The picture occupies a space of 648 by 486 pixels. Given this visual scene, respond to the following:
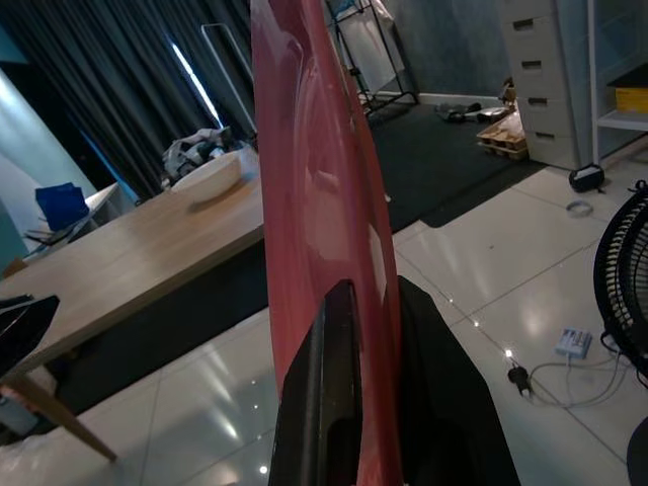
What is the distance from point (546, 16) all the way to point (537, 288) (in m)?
0.819

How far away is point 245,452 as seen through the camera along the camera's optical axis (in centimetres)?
112.9

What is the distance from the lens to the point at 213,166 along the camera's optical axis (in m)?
0.847

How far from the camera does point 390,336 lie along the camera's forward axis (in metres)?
0.076

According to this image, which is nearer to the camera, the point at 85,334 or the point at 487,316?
the point at 85,334

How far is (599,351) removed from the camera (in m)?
0.906

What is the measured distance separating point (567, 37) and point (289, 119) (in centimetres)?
142.8

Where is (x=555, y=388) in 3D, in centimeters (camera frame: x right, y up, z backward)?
(49.8, -32.4, -88.5)

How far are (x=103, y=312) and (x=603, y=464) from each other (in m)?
0.872

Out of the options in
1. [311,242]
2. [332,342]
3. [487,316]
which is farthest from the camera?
[487,316]

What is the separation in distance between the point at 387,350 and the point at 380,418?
0.037 ft

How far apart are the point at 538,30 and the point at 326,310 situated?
153.2 cm

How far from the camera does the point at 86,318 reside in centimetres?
53.1

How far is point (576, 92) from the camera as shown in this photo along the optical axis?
1.317 metres

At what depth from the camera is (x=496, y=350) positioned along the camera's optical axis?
102.4cm

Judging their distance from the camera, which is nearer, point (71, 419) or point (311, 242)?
point (311, 242)

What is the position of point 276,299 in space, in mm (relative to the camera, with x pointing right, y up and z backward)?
(-24, -30, -202)

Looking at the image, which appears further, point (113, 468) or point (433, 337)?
point (113, 468)

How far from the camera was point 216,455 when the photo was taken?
116.6cm

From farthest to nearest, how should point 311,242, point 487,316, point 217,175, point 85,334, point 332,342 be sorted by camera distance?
1. point 487,316
2. point 217,175
3. point 85,334
4. point 311,242
5. point 332,342

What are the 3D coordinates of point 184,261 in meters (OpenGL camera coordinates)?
(-0.187, -0.030, -0.544)

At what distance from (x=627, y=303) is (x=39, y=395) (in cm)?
135.2

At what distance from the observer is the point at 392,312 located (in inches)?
3.13
